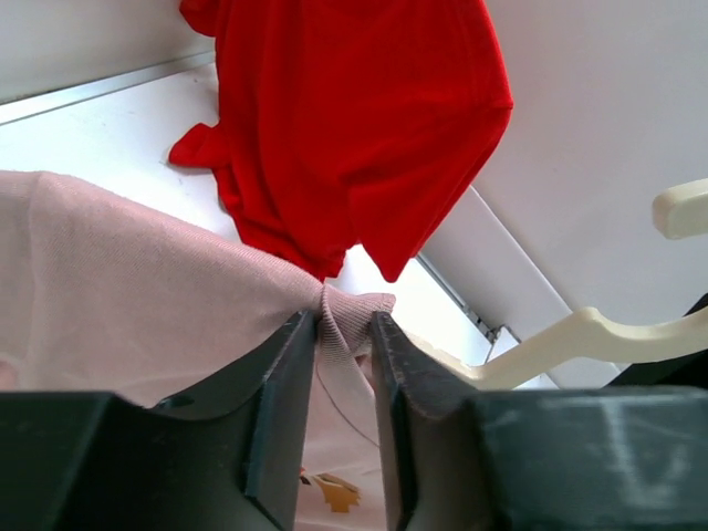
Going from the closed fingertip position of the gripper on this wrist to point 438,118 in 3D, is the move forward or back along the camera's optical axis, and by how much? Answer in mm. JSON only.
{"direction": "forward", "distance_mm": 287}

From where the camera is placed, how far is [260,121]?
1.928 feet

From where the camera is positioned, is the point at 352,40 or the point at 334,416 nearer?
the point at 334,416

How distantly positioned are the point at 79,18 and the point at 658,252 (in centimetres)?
84.1

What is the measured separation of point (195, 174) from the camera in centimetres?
60.6

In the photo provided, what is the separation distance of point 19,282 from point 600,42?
0.647 m

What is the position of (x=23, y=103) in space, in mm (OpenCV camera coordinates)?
(-403, -204, 518)

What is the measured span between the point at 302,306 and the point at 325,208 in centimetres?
44.1

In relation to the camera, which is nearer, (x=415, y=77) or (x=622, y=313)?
(x=415, y=77)

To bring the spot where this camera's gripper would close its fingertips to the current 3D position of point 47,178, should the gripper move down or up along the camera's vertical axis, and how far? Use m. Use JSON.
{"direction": "up", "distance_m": 0.048}

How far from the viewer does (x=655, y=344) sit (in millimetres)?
154

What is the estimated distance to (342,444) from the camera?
0.185 metres

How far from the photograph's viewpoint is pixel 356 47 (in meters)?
0.474

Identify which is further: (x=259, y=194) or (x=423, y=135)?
(x=259, y=194)

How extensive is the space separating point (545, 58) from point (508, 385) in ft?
1.847

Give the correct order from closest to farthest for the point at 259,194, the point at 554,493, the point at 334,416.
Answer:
the point at 554,493
the point at 334,416
the point at 259,194

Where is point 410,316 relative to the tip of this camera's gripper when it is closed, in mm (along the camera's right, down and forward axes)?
(97, 60, 585)

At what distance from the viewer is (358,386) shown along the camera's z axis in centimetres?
15.6

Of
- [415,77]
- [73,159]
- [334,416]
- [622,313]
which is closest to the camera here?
[334,416]

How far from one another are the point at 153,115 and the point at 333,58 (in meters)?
0.284

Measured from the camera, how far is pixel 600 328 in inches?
6.12

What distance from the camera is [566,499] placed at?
0.029 meters

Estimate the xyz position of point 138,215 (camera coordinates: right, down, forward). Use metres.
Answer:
(-0.076, -0.020, 0.150)

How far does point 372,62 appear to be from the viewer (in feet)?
1.534

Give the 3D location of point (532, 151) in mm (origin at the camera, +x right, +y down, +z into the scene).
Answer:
(268, -185, 658)

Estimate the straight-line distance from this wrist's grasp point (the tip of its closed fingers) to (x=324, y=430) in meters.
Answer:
0.060

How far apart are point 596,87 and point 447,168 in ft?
0.947
